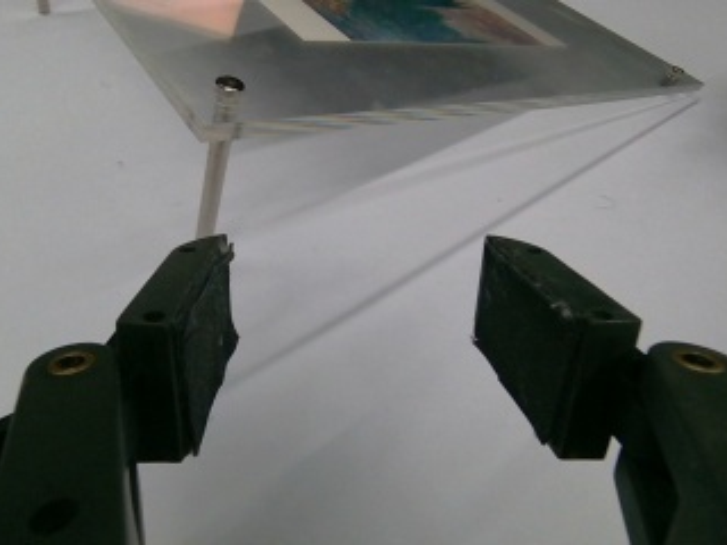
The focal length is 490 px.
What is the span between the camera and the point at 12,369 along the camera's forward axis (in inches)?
5.38

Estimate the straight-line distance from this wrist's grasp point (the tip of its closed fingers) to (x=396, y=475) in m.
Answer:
0.06

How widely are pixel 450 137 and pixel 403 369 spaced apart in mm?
138

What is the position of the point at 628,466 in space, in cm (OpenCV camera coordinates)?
(3.8, 2.8, 7.5)

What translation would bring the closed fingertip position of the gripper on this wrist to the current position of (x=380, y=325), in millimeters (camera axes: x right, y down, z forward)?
(5, 16, 59)

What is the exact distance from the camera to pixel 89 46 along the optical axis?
10.01 inches

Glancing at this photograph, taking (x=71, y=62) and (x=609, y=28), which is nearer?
(x=71, y=62)

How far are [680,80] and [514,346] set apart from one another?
1.057 ft

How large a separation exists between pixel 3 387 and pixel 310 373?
8.9 cm

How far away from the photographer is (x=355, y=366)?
0.16 m

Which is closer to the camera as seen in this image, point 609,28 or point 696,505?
point 696,505

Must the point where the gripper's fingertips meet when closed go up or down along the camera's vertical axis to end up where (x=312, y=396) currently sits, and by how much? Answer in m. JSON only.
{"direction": "down", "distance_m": 0.036}

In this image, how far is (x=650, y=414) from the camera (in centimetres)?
7.1

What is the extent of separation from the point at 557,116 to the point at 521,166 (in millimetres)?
60

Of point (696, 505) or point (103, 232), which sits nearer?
point (696, 505)

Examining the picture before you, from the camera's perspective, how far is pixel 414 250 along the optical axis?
19.7 cm

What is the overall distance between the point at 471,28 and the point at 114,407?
0.25m

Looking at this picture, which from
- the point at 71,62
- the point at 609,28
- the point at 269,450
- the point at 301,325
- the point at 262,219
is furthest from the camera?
the point at 609,28

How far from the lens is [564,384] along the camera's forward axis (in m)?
0.08

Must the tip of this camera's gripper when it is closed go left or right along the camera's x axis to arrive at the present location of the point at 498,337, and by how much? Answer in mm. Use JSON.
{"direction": "right", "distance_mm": 25}

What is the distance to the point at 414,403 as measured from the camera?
15.4 centimetres

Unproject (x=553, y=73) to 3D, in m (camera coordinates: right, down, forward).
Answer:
(0.091, -0.096, 0.244)

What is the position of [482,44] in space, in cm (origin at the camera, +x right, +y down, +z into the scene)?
(5.6, -10.7, 23.6)

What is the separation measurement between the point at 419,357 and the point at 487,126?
153 millimetres

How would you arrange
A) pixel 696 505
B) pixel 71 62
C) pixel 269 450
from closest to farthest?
pixel 696 505
pixel 269 450
pixel 71 62

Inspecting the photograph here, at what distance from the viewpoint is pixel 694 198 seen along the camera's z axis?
0.25m

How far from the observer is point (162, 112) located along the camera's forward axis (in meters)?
0.23
